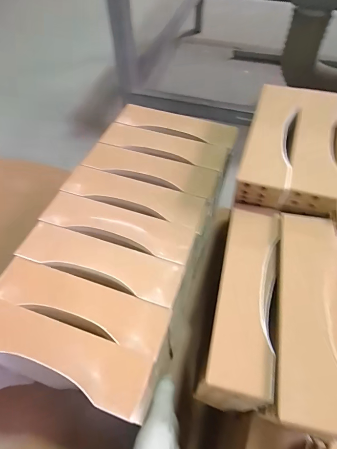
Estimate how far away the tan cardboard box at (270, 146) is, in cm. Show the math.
Opposite edges: (279, 85), (261, 206)
Physical span ≈ 15.6 cm
Span in the image = √((279 − 261)² + (206 − 85)²) = 122 px
Focal length ≈ 300 px
Distance = focal length × physical span / span in the image = 300 × 15.6 / 122 = 38.4 cm
